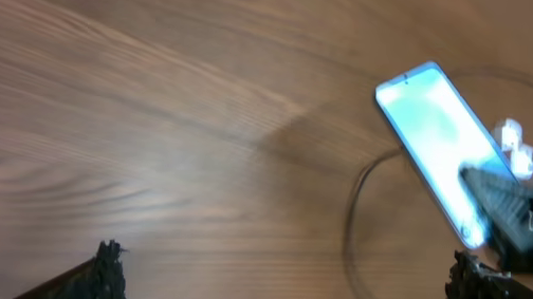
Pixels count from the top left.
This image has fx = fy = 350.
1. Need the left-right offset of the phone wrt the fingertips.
14.2 centimetres to the right
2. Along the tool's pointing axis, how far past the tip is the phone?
20.8 centimetres
